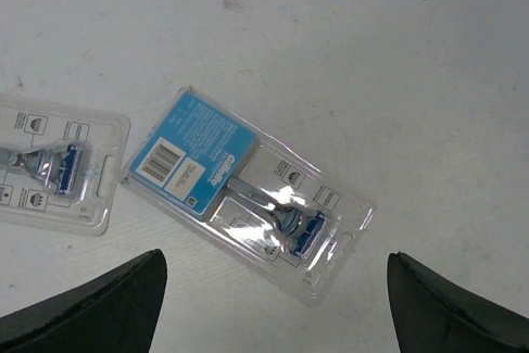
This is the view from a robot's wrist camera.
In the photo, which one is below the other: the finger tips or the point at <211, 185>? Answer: The finger tips.
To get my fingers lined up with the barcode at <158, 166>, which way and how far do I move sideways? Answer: Left 4.0 inches.
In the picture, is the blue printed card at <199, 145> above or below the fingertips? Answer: Above.
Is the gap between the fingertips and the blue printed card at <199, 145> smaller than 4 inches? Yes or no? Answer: No.
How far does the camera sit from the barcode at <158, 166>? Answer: About 13.1 inches.
